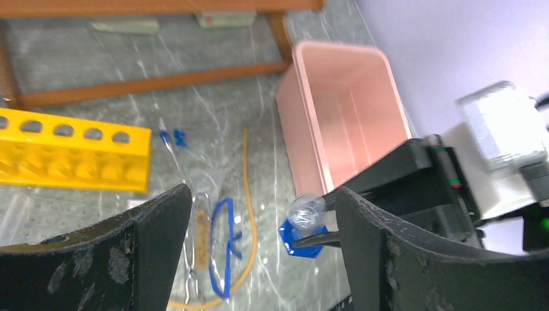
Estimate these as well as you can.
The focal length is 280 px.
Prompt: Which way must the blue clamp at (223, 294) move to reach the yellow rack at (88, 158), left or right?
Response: left

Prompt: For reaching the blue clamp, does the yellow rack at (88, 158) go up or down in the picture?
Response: down

